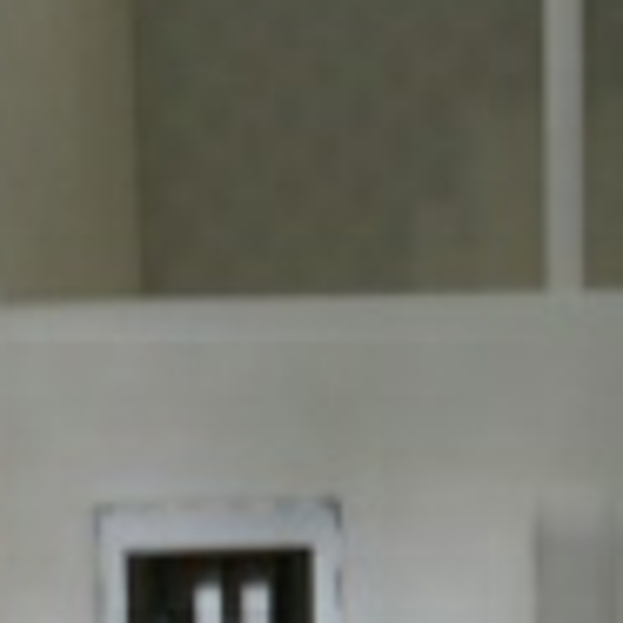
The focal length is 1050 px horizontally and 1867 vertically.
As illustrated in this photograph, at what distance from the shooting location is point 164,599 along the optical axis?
115mm

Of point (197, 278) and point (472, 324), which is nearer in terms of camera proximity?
point (472, 324)

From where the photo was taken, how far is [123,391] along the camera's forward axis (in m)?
0.12

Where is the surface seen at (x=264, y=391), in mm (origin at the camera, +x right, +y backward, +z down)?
(-5, -112, 5)

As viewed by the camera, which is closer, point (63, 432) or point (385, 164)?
point (63, 432)

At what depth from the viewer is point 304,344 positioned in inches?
4.35

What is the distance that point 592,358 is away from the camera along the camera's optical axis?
0.10 metres

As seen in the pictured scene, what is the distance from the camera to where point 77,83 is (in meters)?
0.15

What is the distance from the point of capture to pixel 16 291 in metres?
0.13

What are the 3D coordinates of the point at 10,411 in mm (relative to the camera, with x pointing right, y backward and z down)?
(-31, -118, 6)

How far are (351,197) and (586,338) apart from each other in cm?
6.4

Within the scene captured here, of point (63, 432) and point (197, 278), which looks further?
point (197, 278)

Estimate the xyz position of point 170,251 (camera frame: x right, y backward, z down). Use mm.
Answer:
(-21, -169, -5)

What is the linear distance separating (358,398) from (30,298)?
0.05 m

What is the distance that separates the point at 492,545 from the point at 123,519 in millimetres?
39

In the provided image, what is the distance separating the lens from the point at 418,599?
10.9cm

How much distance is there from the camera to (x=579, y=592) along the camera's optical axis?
0.09 m

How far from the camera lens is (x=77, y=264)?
0.15 m

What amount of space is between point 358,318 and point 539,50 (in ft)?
0.20
